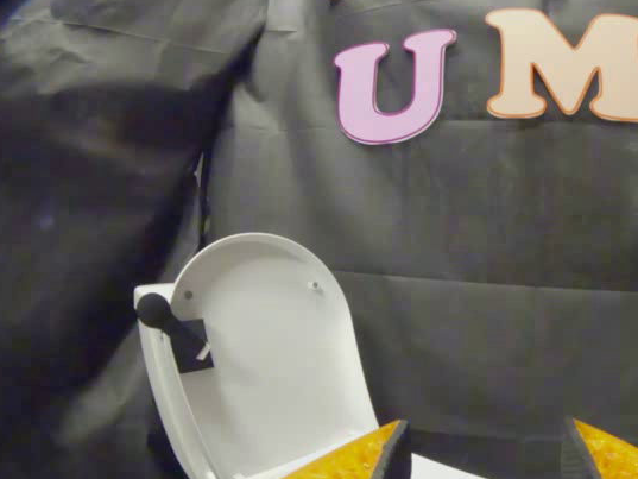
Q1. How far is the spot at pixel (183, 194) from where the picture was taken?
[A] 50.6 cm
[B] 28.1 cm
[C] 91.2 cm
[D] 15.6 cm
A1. [C] 91.2 cm

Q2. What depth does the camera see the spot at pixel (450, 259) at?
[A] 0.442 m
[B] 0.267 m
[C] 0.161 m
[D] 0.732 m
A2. [D] 0.732 m

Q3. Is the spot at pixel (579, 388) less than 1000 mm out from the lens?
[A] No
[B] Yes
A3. [B] Yes

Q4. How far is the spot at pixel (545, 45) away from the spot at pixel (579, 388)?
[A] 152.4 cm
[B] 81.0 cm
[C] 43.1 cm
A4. [B] 81.0 cm

